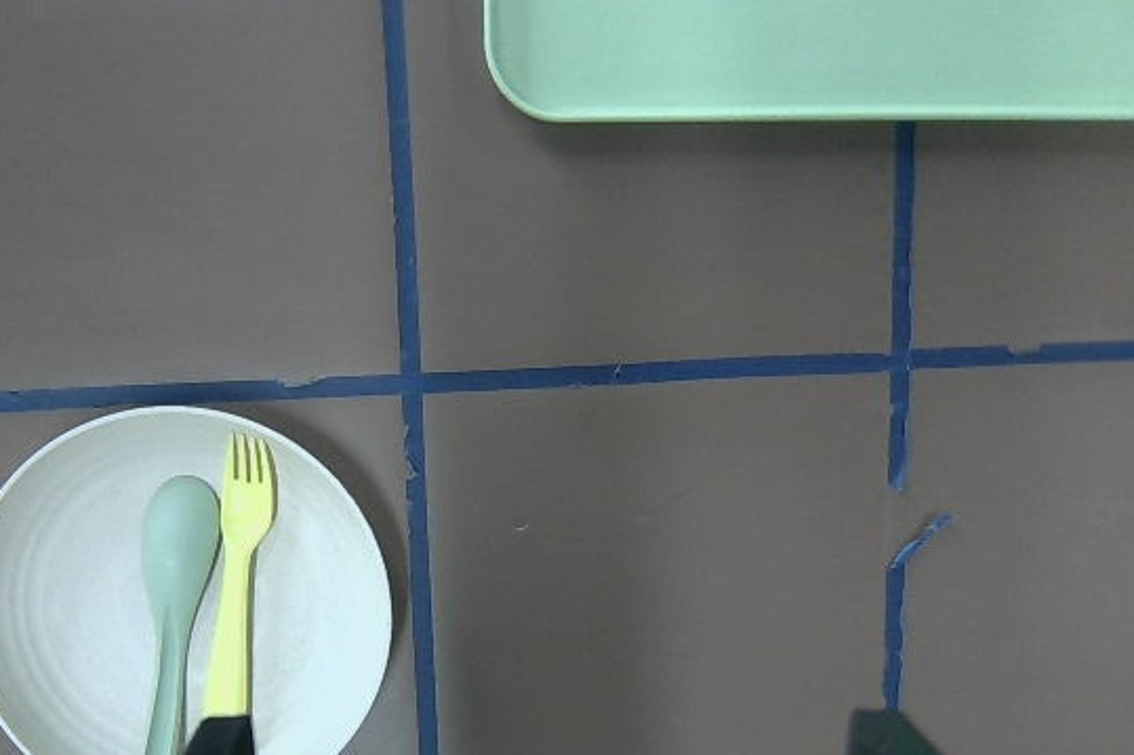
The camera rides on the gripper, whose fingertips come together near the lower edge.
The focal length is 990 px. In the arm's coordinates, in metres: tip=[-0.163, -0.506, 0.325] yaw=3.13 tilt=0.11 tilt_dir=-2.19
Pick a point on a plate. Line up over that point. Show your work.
Plate: at (55, 615)
Going straight down, the gripper lands at: (477, 502)
Error right in the picture: about -0.204 m
Error up in the picture: about -0.049 m
Picture right, in the arm's axes = (cos(yaw), sin(yaw)) = (cos(3.13), sin(3.13)) = (-1.000, 0.012)
Picture up, in the arm's axes = (-sin(yaw), cos(yaw)) = (-0.012, -1.000)
Move = error right * picture right + error up * picture up = -0.204 * (-1.000, 0.012) + (-0.049) * (-0.012, -1.000) = (0.205, 0.047) m
Goal = tip + move = (-0.163, -0.506) + (0.205, 0.047) = (0.042, -0.459) m
Length of the move = sqrt(0.205^2 + 0.047^2) = 0.210 m
Lined up before moving (within 0.02 m)? 0.210 >= 0.02, so no
